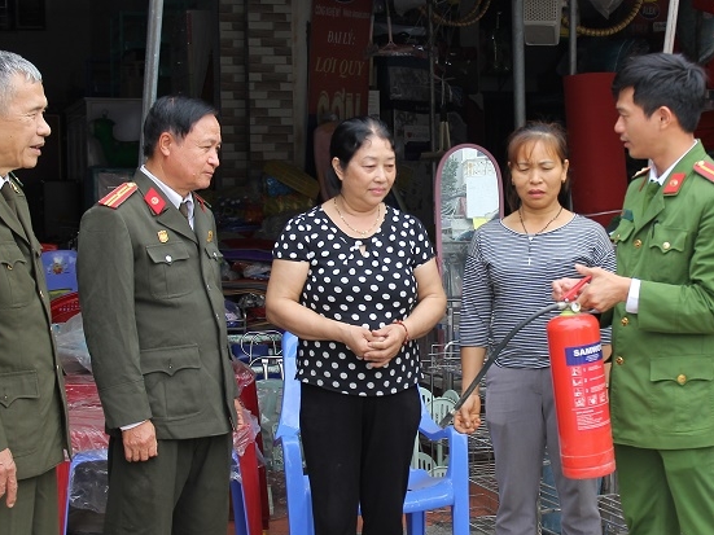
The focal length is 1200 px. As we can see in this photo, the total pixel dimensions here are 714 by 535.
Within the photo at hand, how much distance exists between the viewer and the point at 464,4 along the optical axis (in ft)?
25.3

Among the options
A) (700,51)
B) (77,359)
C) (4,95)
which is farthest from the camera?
(700,51)

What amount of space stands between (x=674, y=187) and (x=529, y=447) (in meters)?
1.21

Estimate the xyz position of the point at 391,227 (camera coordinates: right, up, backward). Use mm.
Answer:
(116, 133, -3959)

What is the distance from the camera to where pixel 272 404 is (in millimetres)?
5539

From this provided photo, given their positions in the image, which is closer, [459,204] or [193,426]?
[193,426]

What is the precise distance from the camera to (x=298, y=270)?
3.86 meters

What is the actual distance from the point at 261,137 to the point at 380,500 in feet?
17.0

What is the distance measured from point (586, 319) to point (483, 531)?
2.33m

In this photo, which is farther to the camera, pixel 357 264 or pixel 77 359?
pixel 77 359

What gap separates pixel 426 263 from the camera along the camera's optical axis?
402cm

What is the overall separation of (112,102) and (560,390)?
6.65 m

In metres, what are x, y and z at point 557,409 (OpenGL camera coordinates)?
(0.56, -0.40, -3.32)

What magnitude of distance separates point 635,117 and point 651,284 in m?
0.48

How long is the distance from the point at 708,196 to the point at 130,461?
181 centimetres

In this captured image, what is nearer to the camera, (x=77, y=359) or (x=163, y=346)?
(x=163, y=346)

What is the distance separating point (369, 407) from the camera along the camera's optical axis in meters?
3.88

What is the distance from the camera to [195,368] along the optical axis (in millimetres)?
3600

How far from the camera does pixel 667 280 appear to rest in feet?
10.8

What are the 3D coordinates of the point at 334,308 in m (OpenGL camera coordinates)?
(-0.07, -0.13, -3.85)

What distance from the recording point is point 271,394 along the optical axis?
559 cm

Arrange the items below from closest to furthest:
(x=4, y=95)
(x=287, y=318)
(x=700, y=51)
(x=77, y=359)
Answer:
1. (x=4, y=95)
2. (x=287, y=318)
3. (x=77, y=359)
4. (x=700, y=51)

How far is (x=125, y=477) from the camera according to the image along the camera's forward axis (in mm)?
3564
